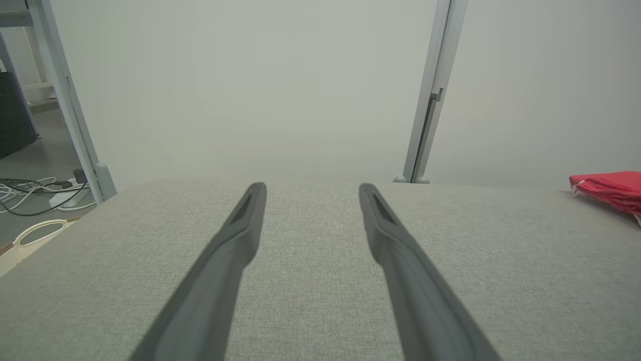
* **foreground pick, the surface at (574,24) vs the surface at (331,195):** The surface at (331,195)
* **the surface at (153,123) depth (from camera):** 29.1 in
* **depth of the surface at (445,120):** 27.5 in
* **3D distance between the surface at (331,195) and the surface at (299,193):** 2.1 in
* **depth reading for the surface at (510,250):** 11.4 in
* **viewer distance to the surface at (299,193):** 16.3 in
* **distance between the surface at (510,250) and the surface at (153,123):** 35.5 in
